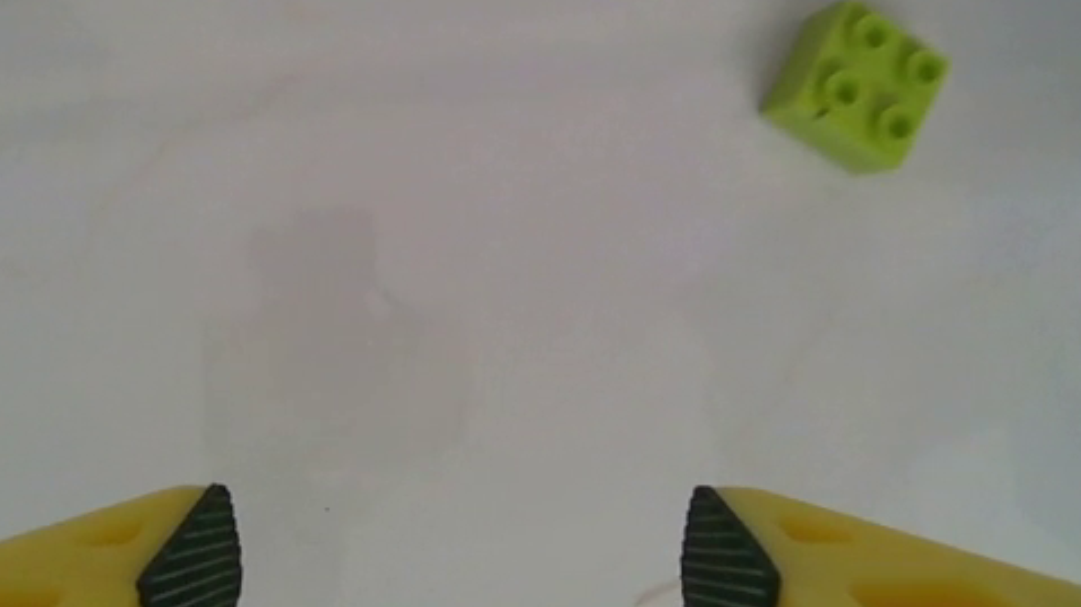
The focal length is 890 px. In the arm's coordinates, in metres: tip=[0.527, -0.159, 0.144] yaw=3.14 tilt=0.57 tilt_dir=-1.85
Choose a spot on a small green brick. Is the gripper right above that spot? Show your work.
Small green brick: at (856, 89)
Spot straight below the gripper: (374, 395)
Gap right in the picture ≈ 0.115 m
Gap up in the picture ≈ 0.071 m
Picture right, in the arm's axes = (cos(yaw), sin(yaw)) = (cos(3.14), sin(3.14)) = (-1.000, 0.002)
Picture up, in the arm's axes = (-sin(yaw), cos(yaw)) = (-0.002, -1.000)
Move = gap right · picture right + gap up · picture up = 0.115 · (-1.000, 0.002) + 0.071 · (-0.002, -1.000) = (-0.115, -0.071) m
Goal = tip + move = (0.527, -0.159) + (-0.115, -0.071) = (0.412, -0.230) m
Length of the move = √((-0.115)² + (-0.071)²) = 0.135 m
Lined up (within 0.02 m)? 0.135 ≥ 0.02, so no
